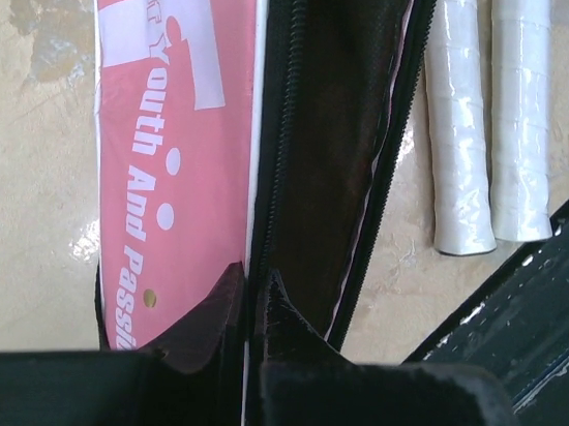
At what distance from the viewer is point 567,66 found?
0.224 m

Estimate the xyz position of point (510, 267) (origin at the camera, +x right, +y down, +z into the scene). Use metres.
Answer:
(0.133, 0.032, 0.239)

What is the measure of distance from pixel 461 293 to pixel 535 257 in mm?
47

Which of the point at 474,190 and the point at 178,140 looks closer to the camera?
the point at 178,140

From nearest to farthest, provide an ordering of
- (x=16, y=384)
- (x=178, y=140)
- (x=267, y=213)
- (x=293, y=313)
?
1. (x=16, y=384)
2. (x=293, y=313)
3. (x=267, y=213)
4. (x=178, y=140)

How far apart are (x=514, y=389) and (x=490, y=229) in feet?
0.351

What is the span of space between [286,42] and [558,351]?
24.7 centimetres

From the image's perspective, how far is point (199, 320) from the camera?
9.2 cm

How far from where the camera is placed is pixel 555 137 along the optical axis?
9.04 inches

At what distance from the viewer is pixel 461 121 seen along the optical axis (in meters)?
0.206

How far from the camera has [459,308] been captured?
9.54 inches

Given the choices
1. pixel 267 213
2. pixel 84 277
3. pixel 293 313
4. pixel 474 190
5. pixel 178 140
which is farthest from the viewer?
pixel 84 277

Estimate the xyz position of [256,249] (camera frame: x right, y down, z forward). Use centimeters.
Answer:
(-0.9, 1.1, 12.6)

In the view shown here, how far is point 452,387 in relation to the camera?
0.104 feet

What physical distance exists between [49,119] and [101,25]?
59 millimetres

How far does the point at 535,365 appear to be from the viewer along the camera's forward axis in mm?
244

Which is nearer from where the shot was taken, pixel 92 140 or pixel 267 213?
pixel 267 213

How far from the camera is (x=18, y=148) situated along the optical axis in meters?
0.219

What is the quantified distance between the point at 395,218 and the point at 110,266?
16.2cm

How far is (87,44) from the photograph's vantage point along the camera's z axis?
21.2cm

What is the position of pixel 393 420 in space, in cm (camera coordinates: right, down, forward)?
(0.8, 1.5, 3.0)

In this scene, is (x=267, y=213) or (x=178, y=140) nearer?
(x=267, y=213)

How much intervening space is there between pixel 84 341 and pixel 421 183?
0.717 ft
